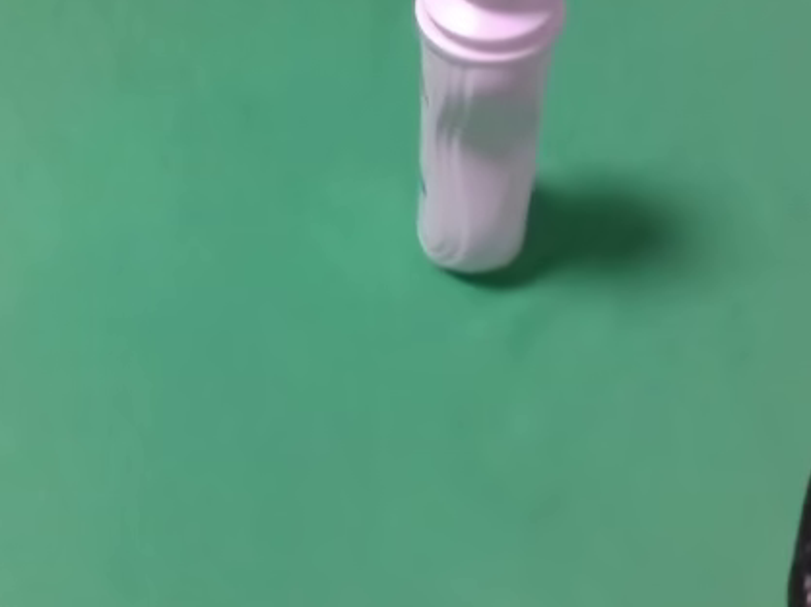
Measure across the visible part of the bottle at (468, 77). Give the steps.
Actual size ≈ 3.4 cm
Edge pixels: (421, 77), (546, 77)
Size in the image = 546 - 421 = 125 px
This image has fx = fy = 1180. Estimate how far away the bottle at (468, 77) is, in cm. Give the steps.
Distance = focal length × actual size / size in the image = 1180 × 3.4 / 125 = 32.1 cm
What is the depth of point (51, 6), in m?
0.48
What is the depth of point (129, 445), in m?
0.38
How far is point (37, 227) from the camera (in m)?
0.43
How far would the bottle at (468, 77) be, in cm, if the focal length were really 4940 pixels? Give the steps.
Distance = focal length × actual size / size in the image = 4940 × 3.4 / 125 = 134.4 cm
